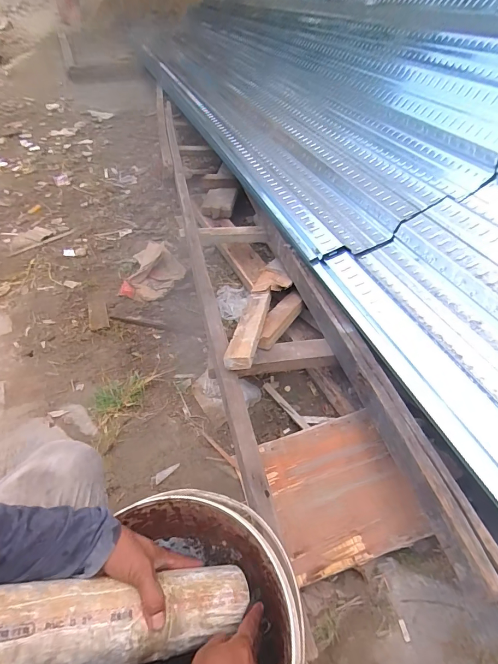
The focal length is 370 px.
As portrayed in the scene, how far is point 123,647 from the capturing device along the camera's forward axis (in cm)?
39.4

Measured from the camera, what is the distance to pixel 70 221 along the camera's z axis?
1.68m

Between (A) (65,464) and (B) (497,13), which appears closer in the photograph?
(A) (65,464)

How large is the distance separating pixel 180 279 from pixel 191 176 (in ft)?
1.97

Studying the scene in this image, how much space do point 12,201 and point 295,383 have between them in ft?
5.34

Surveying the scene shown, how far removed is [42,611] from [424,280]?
0.98 meters

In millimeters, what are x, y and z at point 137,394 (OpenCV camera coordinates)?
(-308, 173, 1027)

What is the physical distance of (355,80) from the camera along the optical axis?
1.62m

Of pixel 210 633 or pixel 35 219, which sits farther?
pixel 35 219

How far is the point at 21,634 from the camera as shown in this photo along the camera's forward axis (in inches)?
13.64

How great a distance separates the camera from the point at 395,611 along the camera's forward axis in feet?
2.32

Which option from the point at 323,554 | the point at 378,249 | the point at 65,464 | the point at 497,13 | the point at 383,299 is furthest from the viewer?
the point at 497,13

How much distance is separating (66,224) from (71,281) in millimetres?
441

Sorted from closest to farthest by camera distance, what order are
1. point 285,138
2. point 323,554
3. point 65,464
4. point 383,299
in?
point 65,464 < point 323,554 < point 383,299 < point 285,138

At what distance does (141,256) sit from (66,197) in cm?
72.8

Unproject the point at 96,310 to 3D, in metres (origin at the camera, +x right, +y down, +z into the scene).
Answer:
(-0.515, -0.073, 1.254)

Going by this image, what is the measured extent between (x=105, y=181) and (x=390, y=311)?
168.5cm

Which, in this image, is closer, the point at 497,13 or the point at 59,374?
the point at 59,374

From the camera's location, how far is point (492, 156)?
1.05 m

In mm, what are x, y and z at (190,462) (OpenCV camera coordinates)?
(-145, 322, 916)

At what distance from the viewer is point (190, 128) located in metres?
2.29

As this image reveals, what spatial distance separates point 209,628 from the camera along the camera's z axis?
0.46 meters

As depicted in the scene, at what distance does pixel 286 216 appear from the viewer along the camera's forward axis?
1.19 metres
